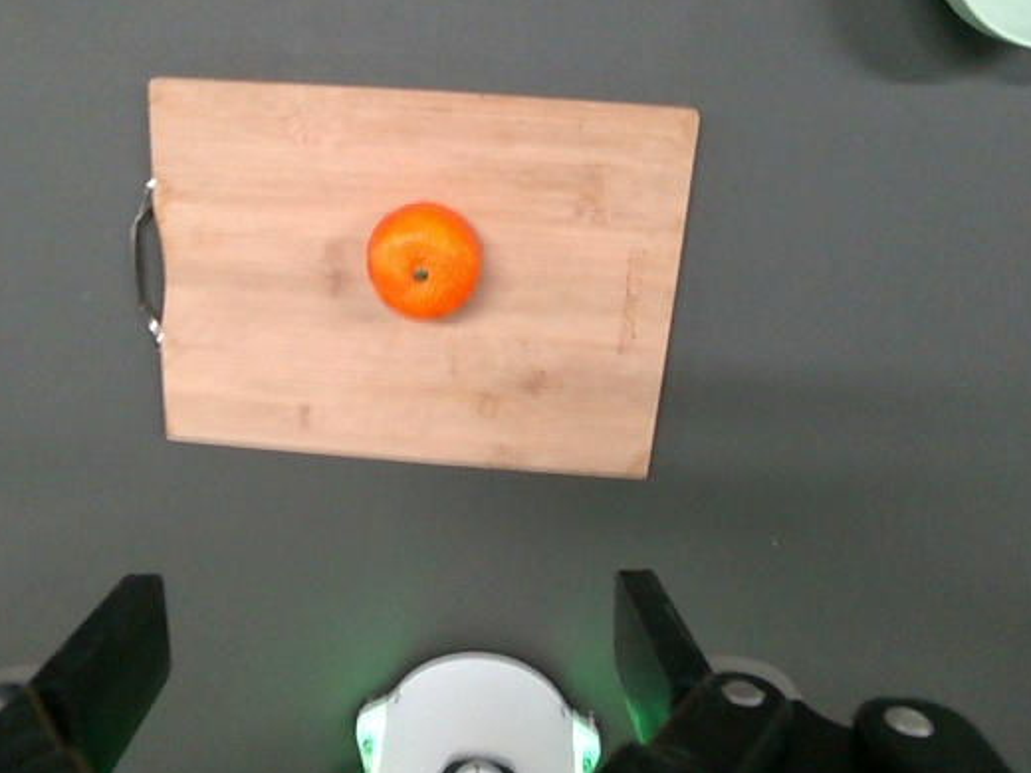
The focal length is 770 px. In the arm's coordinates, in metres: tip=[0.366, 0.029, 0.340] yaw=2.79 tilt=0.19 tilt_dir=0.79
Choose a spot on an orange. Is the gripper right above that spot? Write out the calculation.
Orange: pixel (425, 248)
Going straight down, the gripper lands at: (463, 309)
Error right in the image ≈ -0.020 m
Error up in the image ≈ 0.037 m
Image right, in the arm's axes = (cos(yaw), sin(yaw)) = (cos(2.79), sin(2.79)) = (-0.939, 0.344)
Image up, in the arm's axes = (-sin(yaw), cos(yaw)) = (-0.344, -0.939)
Move = error right × image right + error up × image up = -0.020 × (-0.939, 0.344) + 0.037 × (-0.344, -0.939) = (0.006, -0.042) m
Goal = tip + move = (0.366, 0.029) + (0.006, -0.042) = (0.372, -0.013) m
Length of the move = √(0.006² + (-0.042)²) = 0.042 m
Lined up (within 0.02 m)? 0.042 ≥ 0.02, so no
